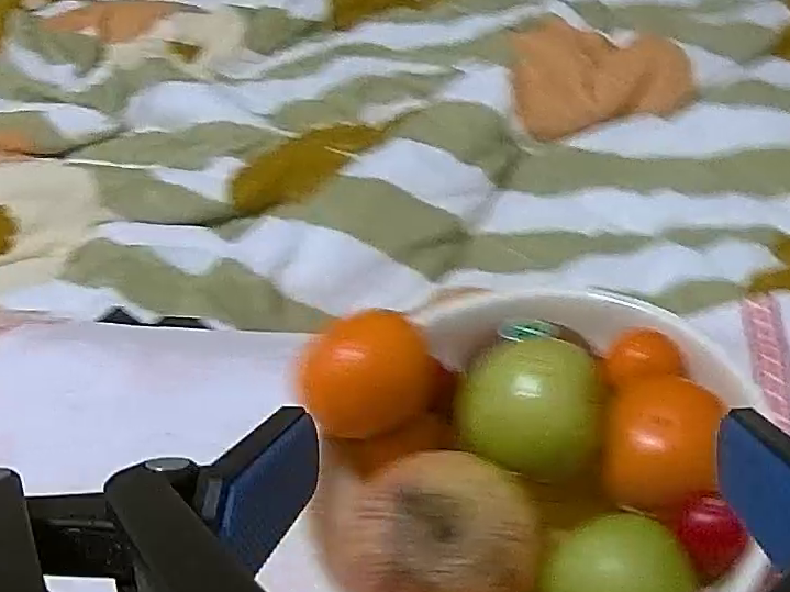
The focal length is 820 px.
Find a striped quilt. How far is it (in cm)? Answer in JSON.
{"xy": [289, 138], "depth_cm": 89.1}
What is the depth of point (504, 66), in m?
0.898
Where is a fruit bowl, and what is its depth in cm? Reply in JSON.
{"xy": [459, 322], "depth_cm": 38.6}
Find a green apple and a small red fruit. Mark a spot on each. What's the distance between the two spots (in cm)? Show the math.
Green apple: at (533, 397), depth ≈ 29.3 cm
Small red fruit: at (704, 525), depth ≈ 28.2 cm
Difference across the image ≈ 7.9 cm
Depth difference = 29.3 - 28.2 = 1.1 cm
Total distance = sqrt(difference across the image^2 + depth difference^2) = sqrt(7.9^2 + 1.1^2) = 8.0 cm
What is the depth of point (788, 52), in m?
0.961
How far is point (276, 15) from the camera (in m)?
1.134
